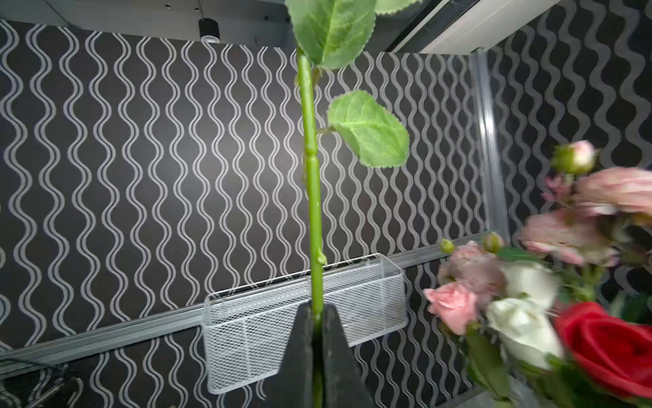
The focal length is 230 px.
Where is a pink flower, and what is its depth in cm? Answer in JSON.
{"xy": [451, 299], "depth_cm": 29.2}
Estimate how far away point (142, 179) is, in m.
0.461
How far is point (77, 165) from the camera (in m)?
0.426
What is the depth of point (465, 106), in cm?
71.6
